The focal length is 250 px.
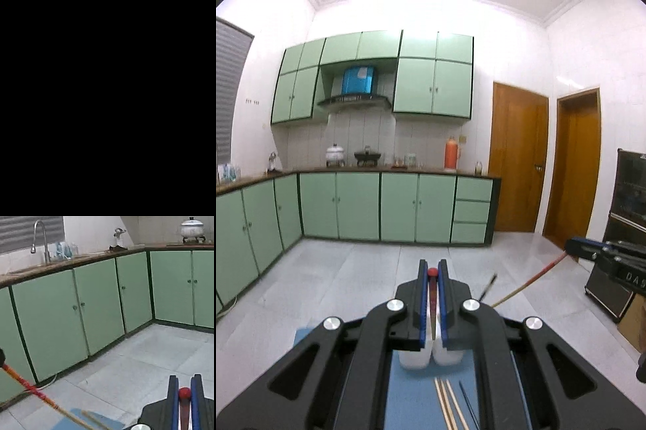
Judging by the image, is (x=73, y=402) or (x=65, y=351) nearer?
(x=73, y=402)

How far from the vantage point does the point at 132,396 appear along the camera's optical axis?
1.46 metres

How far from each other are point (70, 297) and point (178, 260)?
1004 mm

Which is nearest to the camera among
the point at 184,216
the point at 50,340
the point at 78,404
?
the point at 78,404

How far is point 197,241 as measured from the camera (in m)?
2.11

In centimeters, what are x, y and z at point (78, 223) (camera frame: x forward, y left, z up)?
(231.2, 32.9, 96.1)

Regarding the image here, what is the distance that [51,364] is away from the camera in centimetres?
173.1

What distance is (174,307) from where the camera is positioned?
7.439ft

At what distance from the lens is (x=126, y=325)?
87.59 inches

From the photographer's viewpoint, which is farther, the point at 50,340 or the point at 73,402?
the point at 50,340

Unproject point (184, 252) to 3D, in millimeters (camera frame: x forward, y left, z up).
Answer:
(1988, -643, 614)

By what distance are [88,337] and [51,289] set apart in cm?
49.9

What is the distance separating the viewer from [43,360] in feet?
5.54

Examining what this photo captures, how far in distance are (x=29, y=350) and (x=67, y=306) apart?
40.9cm

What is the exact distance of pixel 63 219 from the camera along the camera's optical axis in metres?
2.19

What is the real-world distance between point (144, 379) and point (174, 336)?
0.70 m

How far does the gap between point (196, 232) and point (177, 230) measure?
19.71 inches

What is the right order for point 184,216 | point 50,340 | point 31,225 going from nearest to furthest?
point 50,340
point 31,225
point 184,216

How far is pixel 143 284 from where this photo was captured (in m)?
2.31

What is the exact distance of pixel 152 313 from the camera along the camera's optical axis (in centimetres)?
248.7

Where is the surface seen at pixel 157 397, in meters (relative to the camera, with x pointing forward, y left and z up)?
(1.393, -0.283, -0.443)

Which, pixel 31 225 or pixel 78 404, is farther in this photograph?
pixel 31 225

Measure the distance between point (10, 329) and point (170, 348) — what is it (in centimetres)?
123.6
